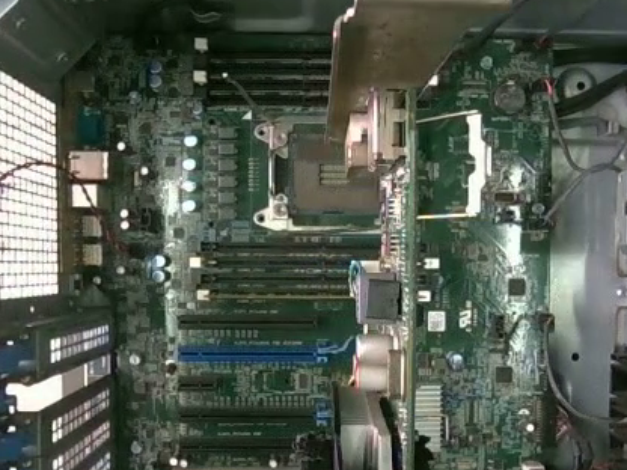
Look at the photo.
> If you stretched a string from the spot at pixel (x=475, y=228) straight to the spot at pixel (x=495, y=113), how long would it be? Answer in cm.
Going straight from the spot at pixel (x=475, y=228) to the spot at pixel (x=495, y=113) covers 7.6 cm.
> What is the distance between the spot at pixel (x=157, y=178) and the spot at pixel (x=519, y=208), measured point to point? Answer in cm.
As the crow flies, the spot at pixel (x=157, y=178) to the spot at pixel (x=519, y=208) is 23.7 cm.
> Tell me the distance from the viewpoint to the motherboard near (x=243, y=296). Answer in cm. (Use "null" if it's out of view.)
From where the picture was taken, the motherboard near (x=243, y=296) is about 38.4 cm away.
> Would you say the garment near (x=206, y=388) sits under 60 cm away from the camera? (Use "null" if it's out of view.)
null
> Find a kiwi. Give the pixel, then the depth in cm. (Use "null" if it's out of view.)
null
